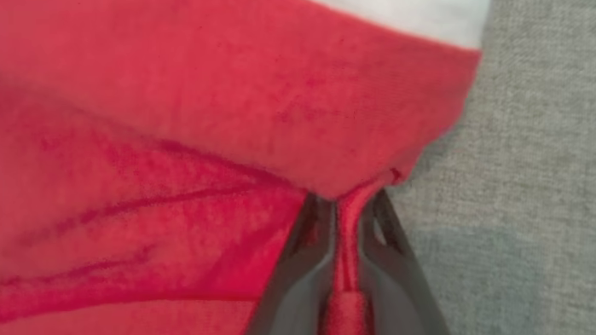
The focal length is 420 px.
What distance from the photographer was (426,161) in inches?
4.08

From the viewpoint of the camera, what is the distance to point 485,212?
9.8 centimetres

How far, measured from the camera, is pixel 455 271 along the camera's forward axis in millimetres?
98

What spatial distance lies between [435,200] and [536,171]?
0.98 inches

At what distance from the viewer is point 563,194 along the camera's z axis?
3.71 inches

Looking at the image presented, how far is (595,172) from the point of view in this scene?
93 mm

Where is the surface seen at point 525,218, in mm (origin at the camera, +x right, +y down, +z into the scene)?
(54, 12, 96)

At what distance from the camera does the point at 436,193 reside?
0.334ft

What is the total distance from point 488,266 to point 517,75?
4.8 centimetres

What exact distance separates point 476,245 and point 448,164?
0.02m

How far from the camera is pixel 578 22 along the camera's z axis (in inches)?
3.93

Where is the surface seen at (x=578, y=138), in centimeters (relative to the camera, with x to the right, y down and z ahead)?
(6.7, -0.7, 9.5)

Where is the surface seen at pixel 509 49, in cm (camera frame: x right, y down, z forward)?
(5.4, -3.0, 10.3)

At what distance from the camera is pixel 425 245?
101 mm

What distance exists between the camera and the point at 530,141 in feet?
0.32

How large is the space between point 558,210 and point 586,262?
13 mm
